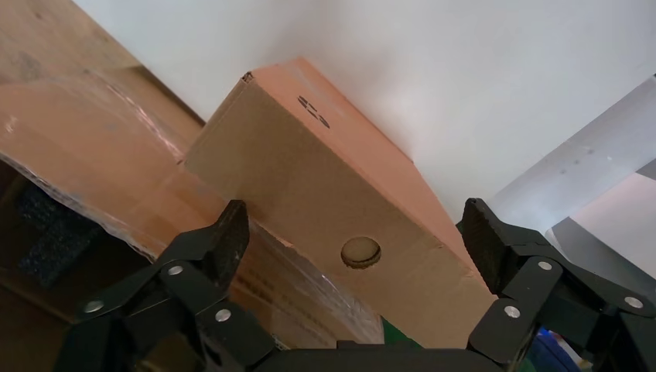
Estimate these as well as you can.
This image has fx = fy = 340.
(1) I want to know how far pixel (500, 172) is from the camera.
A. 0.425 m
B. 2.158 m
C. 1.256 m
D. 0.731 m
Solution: A
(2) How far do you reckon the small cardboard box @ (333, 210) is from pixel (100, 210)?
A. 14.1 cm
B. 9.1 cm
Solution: A
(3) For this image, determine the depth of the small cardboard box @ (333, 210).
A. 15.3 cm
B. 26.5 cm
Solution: A
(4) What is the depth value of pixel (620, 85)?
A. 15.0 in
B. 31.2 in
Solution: A
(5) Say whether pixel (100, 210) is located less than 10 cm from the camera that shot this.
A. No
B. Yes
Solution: A
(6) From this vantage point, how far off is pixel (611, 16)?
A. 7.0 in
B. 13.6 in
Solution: B
